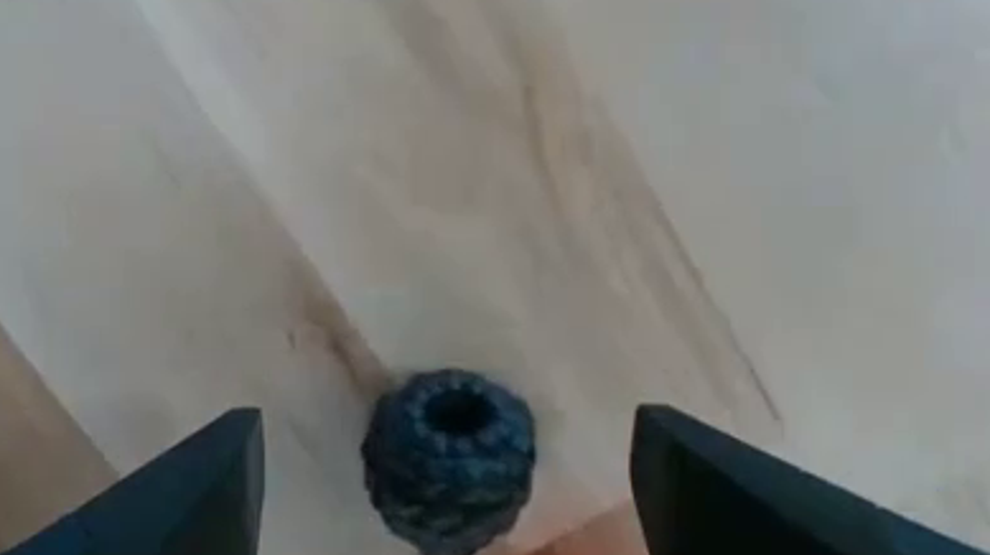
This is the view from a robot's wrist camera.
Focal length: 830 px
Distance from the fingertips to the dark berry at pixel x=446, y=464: 0.3 centimetres.
